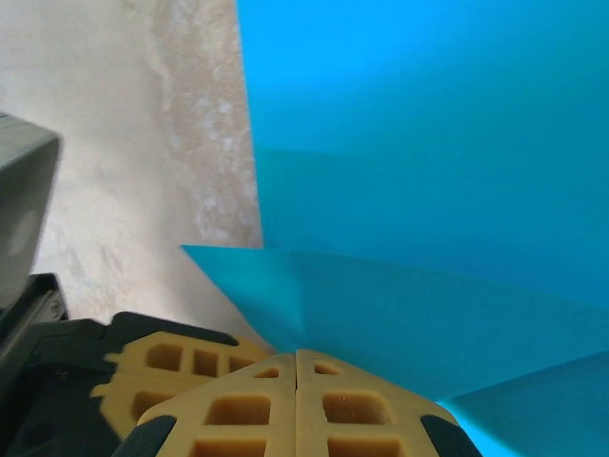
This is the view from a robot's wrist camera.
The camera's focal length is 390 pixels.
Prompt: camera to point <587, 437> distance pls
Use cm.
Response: It's 7.0cm away.

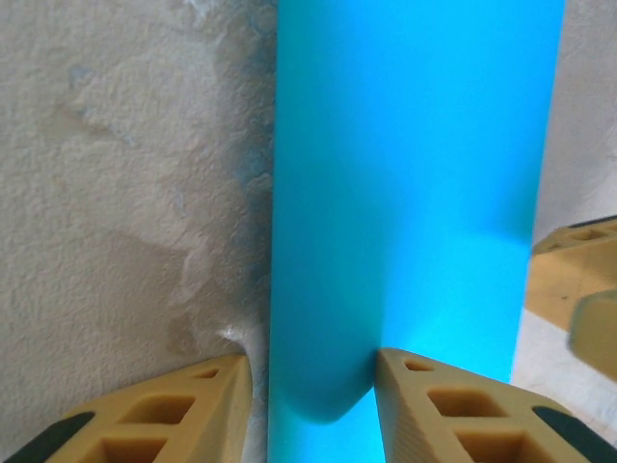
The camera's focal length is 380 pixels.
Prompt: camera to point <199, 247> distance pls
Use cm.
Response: It's 7.6cm away.

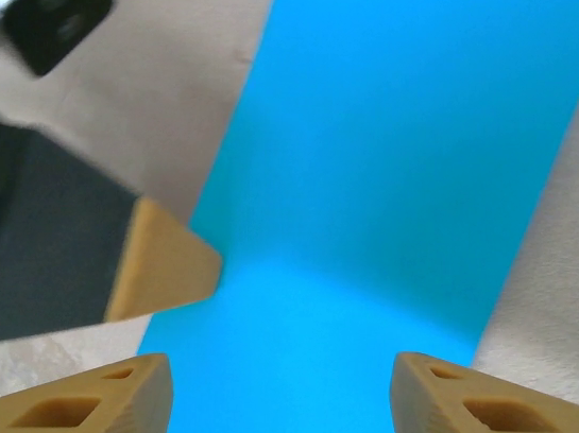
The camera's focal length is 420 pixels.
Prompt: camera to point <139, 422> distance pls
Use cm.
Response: It's 7.5cm away.

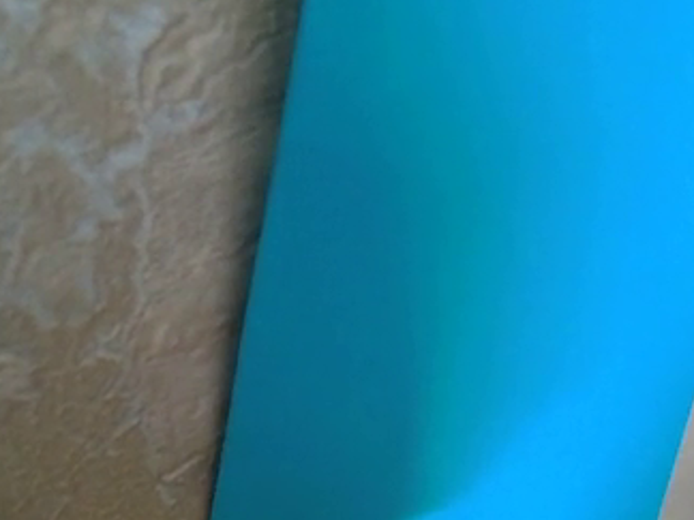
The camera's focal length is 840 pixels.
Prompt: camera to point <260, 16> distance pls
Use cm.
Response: It's 6.6cm away.

